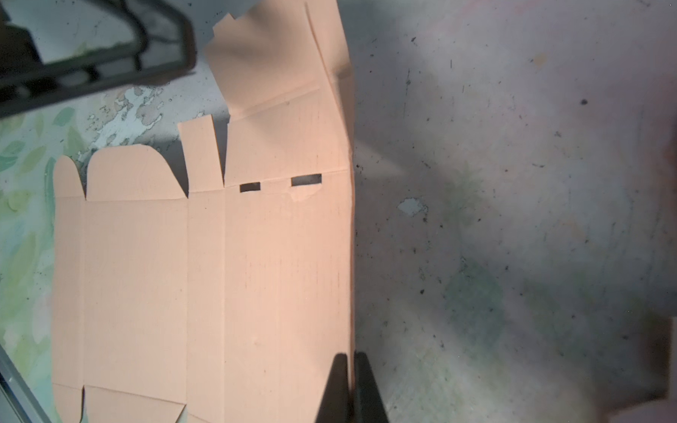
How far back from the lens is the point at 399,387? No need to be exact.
0.15 m
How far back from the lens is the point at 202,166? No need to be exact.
0.17 m
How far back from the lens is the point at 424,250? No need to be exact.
0.15 m
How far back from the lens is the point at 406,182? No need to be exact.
0.16 m
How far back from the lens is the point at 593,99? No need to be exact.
0.14 m
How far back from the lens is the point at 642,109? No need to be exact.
0.13 m
